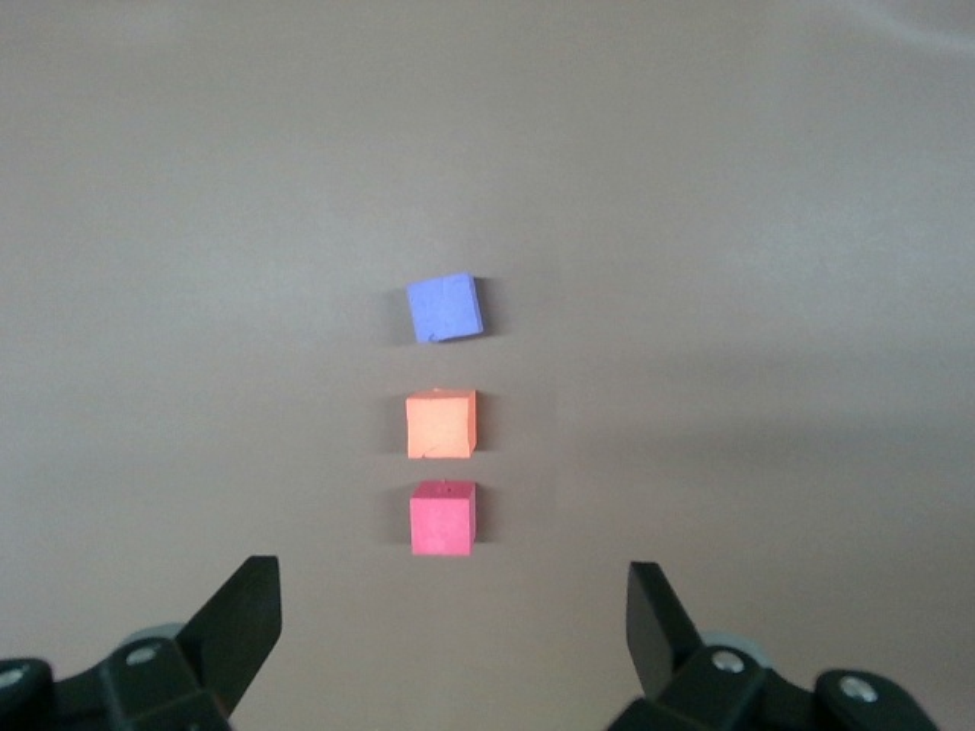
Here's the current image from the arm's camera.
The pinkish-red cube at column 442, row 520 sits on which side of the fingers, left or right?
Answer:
left
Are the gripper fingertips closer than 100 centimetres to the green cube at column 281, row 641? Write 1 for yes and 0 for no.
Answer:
not in view
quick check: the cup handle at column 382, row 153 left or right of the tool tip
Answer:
cup handle not found
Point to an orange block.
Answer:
column 441, row 424
